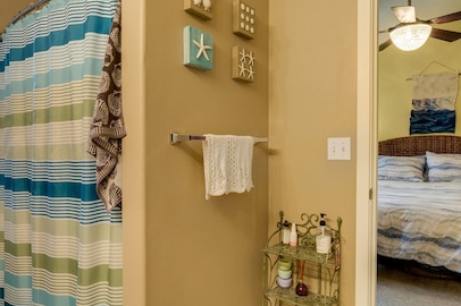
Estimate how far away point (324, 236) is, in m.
1.690
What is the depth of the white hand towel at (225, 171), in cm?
157.5
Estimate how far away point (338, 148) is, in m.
1.767
